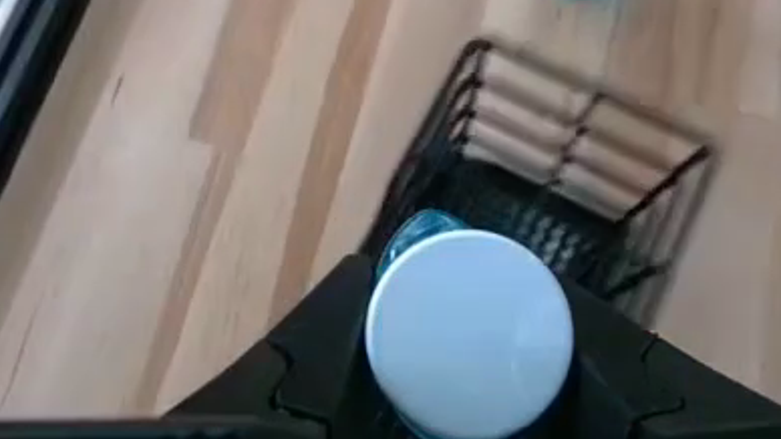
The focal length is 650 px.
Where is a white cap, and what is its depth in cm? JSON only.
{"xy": [472, 333], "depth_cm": 7.2}
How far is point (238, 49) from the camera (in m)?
0.295
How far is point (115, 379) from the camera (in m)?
0.248
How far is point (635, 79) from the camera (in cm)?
28.3
